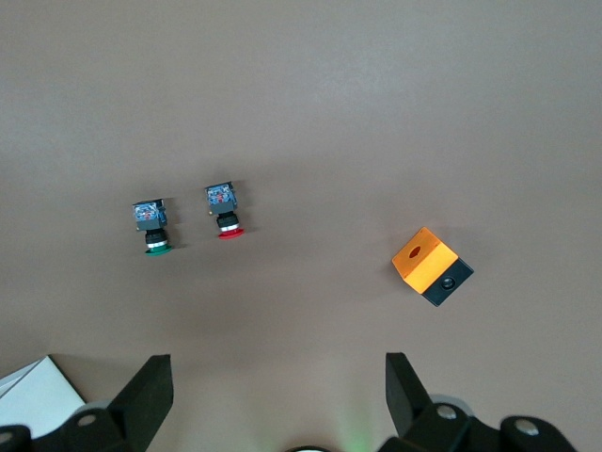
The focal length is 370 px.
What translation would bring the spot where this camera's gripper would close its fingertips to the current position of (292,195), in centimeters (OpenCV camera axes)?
(-0.5, -10.6, 36.8)

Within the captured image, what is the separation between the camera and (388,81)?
0.49m

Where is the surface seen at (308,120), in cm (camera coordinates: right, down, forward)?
(0.8, -14.8, 50.1)

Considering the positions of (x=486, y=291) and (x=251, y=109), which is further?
(x=486, y=291)

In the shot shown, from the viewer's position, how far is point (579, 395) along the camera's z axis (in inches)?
24.88

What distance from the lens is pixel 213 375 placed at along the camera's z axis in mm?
620

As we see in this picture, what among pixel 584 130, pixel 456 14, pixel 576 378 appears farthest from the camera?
pixel 576 378

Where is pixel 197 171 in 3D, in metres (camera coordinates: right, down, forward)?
(-0.152, -0.080, 0.523)

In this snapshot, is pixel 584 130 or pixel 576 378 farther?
pixel 576 378

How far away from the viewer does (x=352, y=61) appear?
0.48 meters

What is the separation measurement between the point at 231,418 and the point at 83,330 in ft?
0.97

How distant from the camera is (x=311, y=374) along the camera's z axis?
0.62m

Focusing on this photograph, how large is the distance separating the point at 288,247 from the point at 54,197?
1.161ft

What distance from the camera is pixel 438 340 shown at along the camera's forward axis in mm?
601

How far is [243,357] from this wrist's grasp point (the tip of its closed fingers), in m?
0.48

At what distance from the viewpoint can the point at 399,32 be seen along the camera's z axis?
46.9 centimetres

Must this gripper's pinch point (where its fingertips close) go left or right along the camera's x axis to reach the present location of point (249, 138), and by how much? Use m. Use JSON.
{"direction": "left", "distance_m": 0.064}

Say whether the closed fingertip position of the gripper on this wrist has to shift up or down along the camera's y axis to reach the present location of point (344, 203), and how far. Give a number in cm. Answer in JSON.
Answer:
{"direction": "up", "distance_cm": 9.4}

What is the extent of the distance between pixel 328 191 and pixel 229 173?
0.14 metres

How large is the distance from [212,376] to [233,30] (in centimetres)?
53.6

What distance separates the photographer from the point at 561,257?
0.56m

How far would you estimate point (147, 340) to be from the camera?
1.969 ft

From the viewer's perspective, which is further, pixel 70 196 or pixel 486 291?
pixel 486 291

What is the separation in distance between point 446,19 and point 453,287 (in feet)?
1.15

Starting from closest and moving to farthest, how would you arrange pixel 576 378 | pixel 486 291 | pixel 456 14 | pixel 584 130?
1. pixel 456 14
2. pixel 584 130
3. pixel 486 291
4. pixel 576 378

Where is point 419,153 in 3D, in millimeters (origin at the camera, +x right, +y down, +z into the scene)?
(165, -104, 514)

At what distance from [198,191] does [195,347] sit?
0.27 metres
